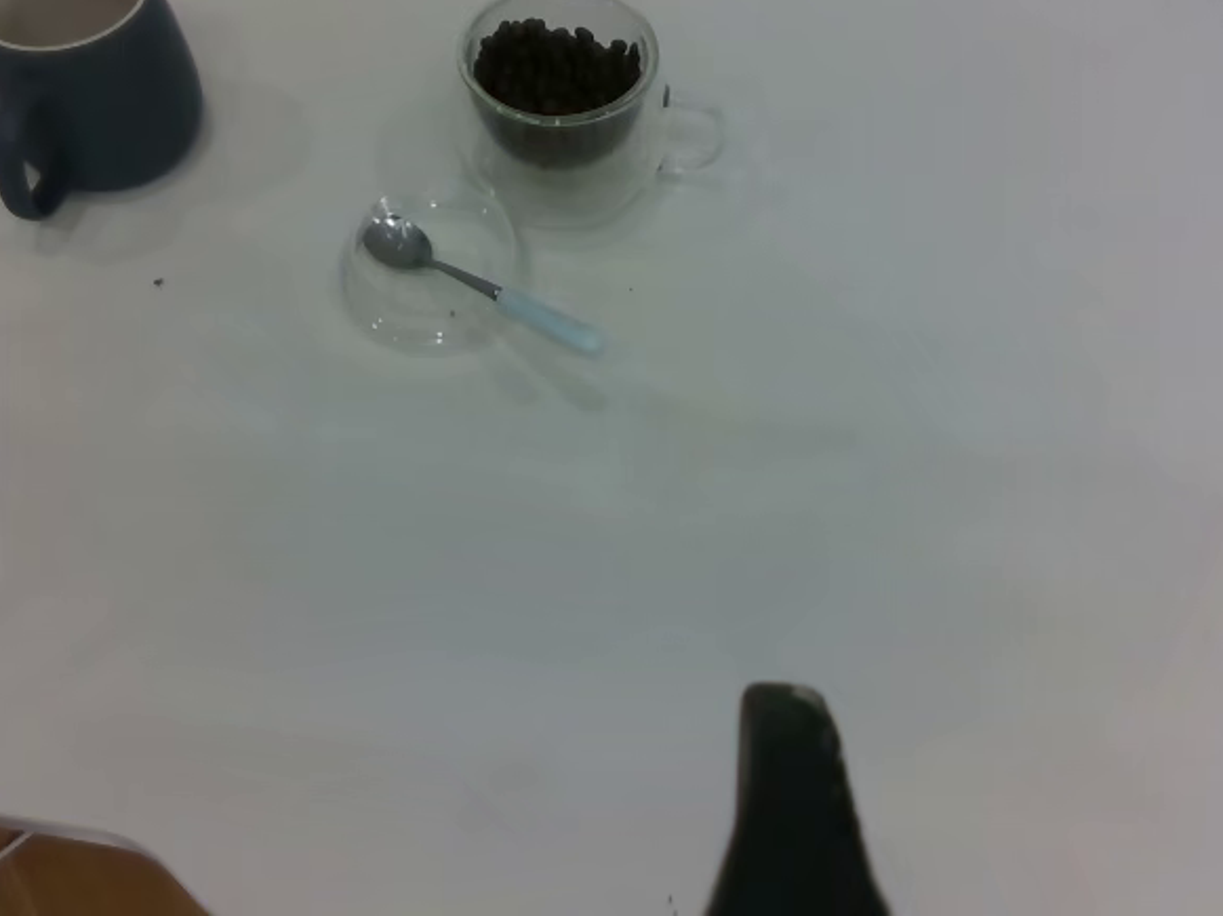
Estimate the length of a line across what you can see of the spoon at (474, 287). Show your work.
True size ≈ 12.3 cm
Endpoints: (365, 224), (589, 355)
Size in the image = √((589 - 365)² + (355 - 224)²) = 259 px
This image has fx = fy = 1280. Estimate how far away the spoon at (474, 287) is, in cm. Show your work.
Depth = focal length × true size / size in the image = 1280 × 12.3 / 259 = 60.8 cm
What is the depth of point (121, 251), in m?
0.590
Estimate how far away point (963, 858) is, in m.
0.452
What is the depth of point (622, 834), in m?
0.454
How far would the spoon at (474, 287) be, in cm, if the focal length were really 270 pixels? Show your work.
Depth = focal length × true size / size in the image = 270 × 12.3 / 259 = 12.8 cm
